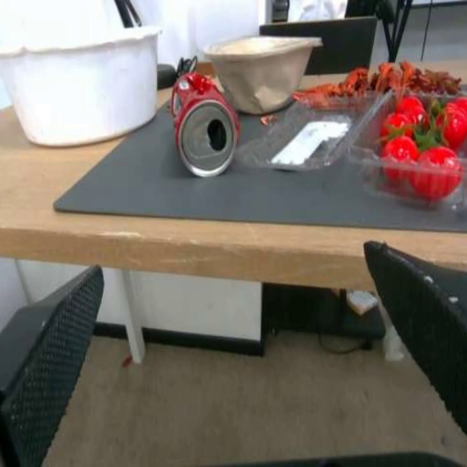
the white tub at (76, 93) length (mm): 186
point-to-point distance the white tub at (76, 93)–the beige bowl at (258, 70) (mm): 223
